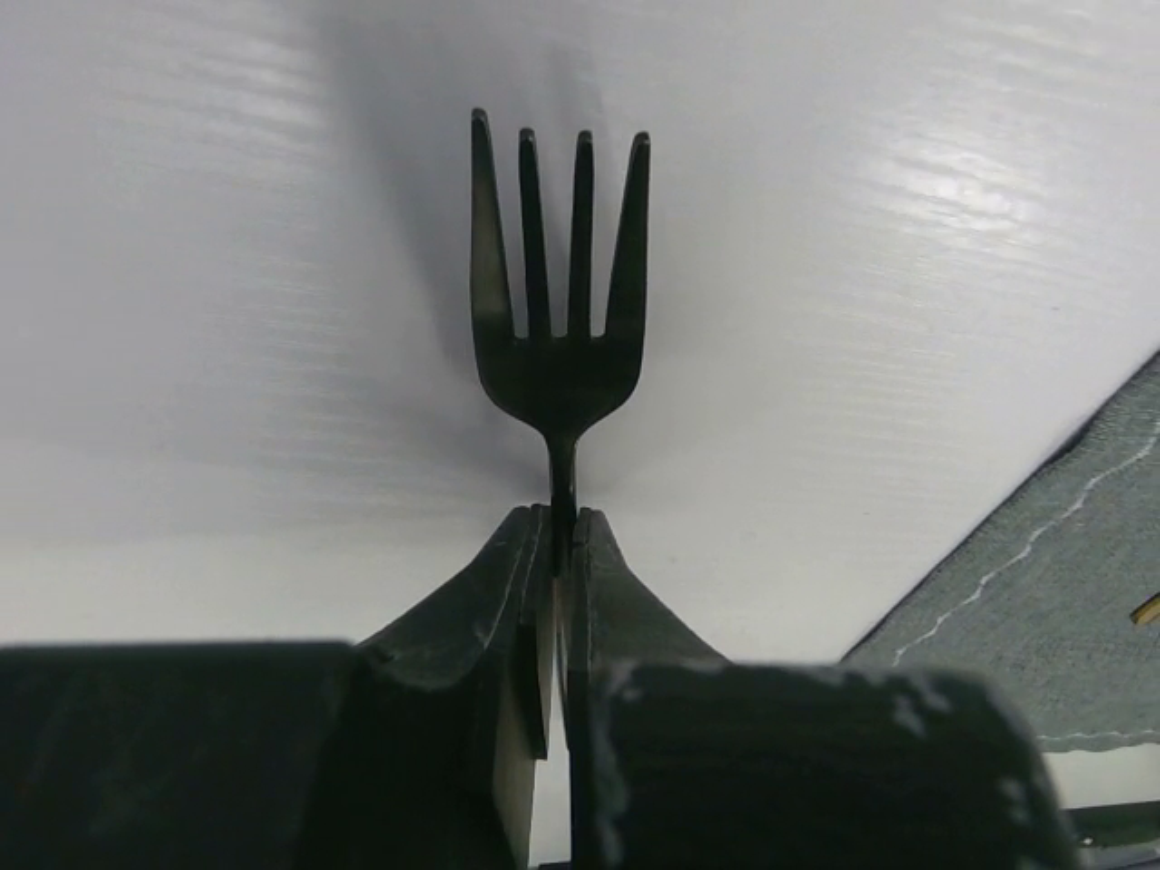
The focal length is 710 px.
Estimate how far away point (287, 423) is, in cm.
12.9
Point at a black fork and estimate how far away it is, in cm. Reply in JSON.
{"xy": [557, 381], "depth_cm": 11.4}
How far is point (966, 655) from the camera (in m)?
0.26
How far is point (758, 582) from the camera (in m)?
0.20
